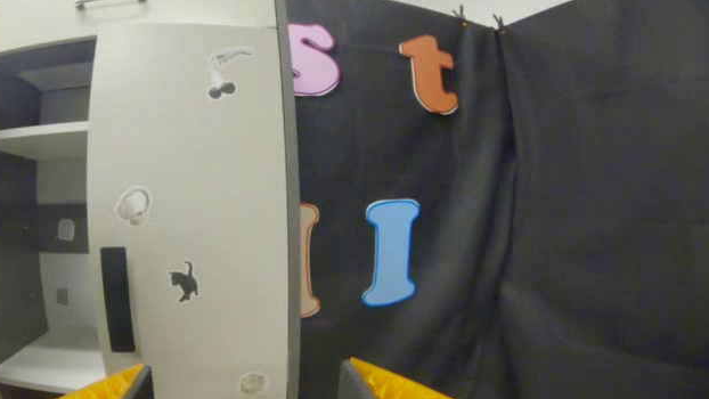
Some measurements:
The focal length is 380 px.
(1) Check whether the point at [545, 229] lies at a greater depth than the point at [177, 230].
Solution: yes
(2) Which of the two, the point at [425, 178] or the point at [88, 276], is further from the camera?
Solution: the point at [425, 178]
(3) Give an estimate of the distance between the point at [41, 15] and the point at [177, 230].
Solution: 46.3 centimeters
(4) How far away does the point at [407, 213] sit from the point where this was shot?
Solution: 98.9 centimeters
